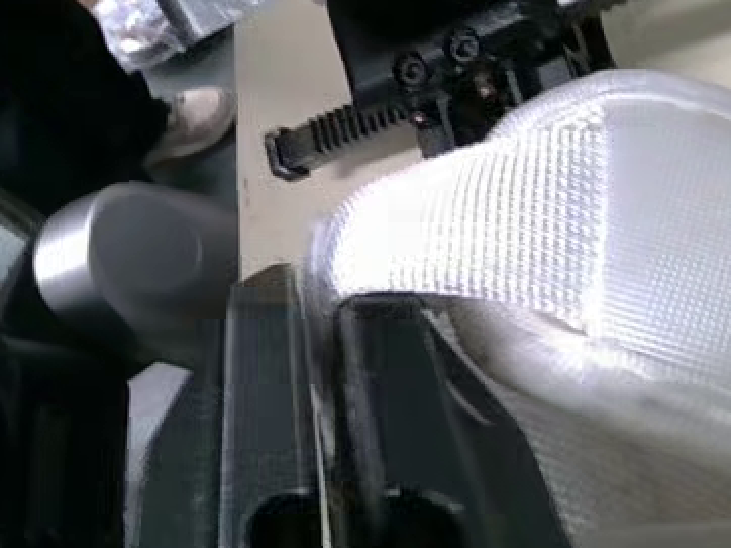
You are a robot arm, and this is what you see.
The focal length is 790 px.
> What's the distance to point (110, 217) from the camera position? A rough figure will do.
About 37 centimetres from the camera.
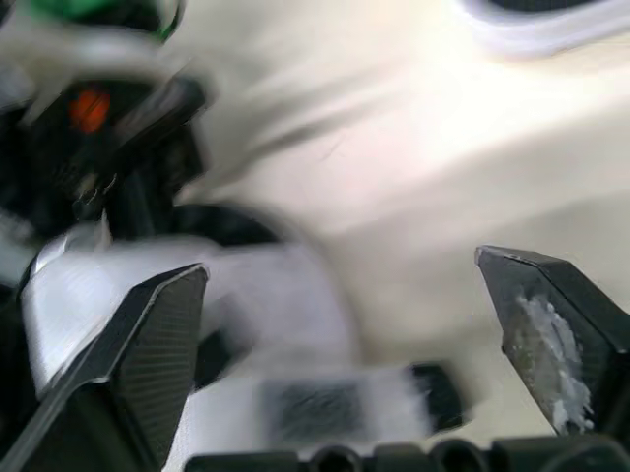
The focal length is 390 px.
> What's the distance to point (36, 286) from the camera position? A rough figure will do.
About 13 centimetres from the camera.
